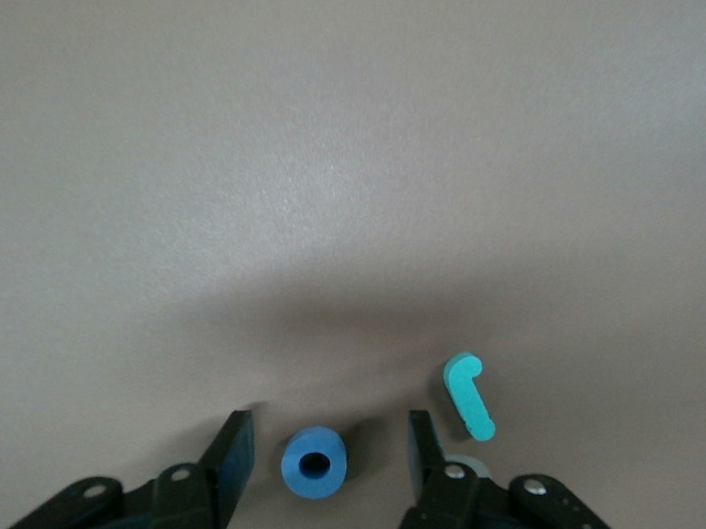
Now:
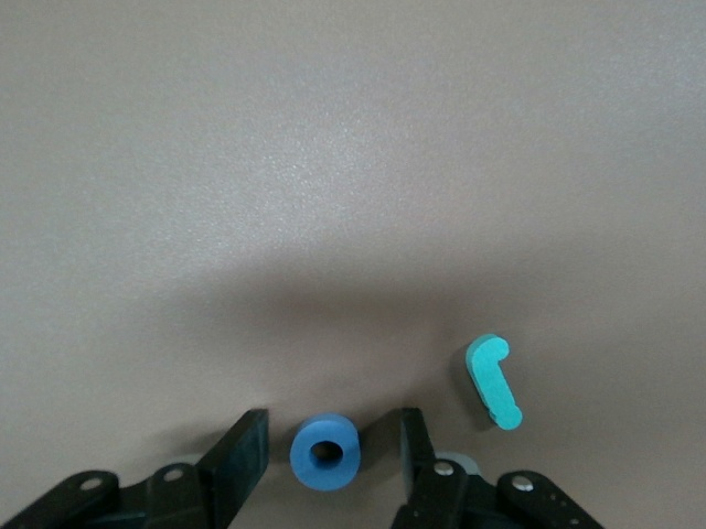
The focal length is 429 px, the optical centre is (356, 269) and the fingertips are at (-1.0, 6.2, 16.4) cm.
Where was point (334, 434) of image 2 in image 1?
[322, 446]
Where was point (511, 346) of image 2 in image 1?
[484, 364]
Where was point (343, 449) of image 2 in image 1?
[331, 459]
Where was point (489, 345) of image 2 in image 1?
[464, 363]
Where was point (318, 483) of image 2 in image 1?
[307, 492]
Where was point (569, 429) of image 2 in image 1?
[539, 440]
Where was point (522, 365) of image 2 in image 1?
[495, 381]
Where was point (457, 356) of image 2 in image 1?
[436, 373]
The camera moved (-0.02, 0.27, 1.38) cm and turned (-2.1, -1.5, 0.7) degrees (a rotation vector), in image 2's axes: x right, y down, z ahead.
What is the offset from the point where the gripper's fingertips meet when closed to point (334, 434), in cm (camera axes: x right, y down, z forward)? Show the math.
Match in image 1: (322, 446)
Lens distortion: small
Without the rotation = (322, 446) rotated by (2.1, 1.5, -0.7) degrees = (336, 428)
Parallax in y = 428 − 434 = -6 px, too small to triangulate
Depth ≈ 14.6 cm
Right of the camera = (x − centre x) × depth ÷ focal length = (334 − 356) × 14.6 ÷ 429 = -0.7 cm
Down from the camera = (y − centre y) × depth ÷ focal length = (434 − 269) × 14.6 ÷ 429 = 5.6 cm
Offset = (right, down, depth) − fingertips = (-0.7, 5.6, 14.6) − (-1.0, 6.2, 16.4) = (0.3, -0.6, -1.8) cm
Between the fingers? yes
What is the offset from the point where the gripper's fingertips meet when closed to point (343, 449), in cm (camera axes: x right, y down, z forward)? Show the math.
Match in image 1: (331, 459)
Lens distortion: small
Without the rotation = (331, 459) rotated by (2.1, 1.5, -0.7) degrees = (345, 441)
Parallax in y = 441 − 449 = -8 px, too small to triangulate
Depth ≈ 14.7 cm
Right of the camera = (x − centre x) × depth ÷ focal length = (343 − 356) × 14.7 ÷ 429 = -0.4 cm
Down from the camera = (y − centre y) × depth ÷ focal length = (449 − 269) × 14.7 ÷ 429 = 6.2 cm
Offset = (right, down, depth) − fingertips = (-0.4, 6.2, 14.7) − (-1.0, 6.2, 16.4) = (0.6, 0.0, -1.7) cm
Between the fingers? yes
